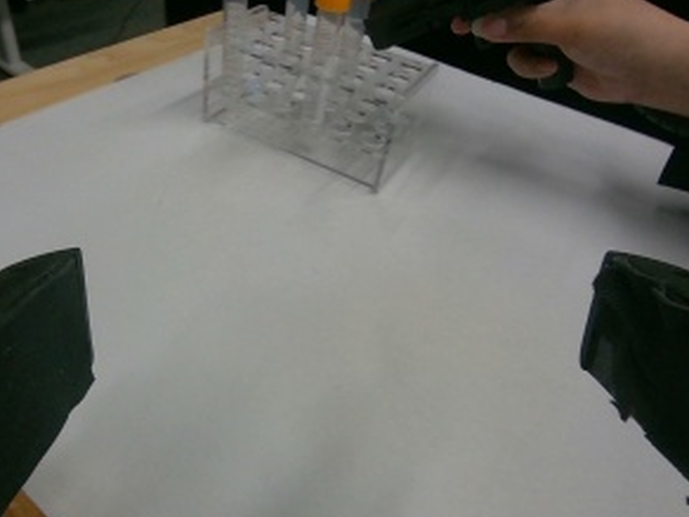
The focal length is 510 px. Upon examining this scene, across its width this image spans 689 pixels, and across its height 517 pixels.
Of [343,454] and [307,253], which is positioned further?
[307,253]

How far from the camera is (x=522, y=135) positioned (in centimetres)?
48.5

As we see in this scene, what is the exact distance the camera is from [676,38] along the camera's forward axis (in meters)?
0.335

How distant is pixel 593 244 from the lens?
1.241 feet

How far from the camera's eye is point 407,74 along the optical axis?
14.51 inches

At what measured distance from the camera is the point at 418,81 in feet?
1.183

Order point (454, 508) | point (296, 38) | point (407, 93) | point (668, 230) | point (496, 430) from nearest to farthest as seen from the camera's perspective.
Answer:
point (454, 508), point (496, 430), point (407, 93), point (296, 38), point (668, 230)

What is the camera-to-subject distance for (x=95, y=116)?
38.1 cm

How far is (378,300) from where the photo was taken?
0.299m

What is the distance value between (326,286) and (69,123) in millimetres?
241

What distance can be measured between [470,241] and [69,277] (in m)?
0.308

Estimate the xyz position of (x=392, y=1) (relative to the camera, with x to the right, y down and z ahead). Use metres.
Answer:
(0.033, -0.180, 0.361)

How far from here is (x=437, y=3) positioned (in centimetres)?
33.0

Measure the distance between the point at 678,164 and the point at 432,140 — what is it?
0.659 feet

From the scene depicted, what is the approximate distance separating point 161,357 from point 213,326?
0.031 m

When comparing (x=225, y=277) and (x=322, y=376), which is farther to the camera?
(x=225, y=277)

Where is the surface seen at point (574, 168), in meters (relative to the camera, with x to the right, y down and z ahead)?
(0.193, -0.076, 0.457)

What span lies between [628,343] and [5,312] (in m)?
0.089

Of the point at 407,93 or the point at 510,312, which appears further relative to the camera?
the point at 407,93

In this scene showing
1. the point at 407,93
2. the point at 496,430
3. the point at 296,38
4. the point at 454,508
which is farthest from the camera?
the point at 296,38

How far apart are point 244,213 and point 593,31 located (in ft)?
0.808

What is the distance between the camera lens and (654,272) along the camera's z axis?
8.1 centimetres

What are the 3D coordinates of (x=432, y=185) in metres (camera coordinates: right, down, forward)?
(0.066, -0.056, 0.398)
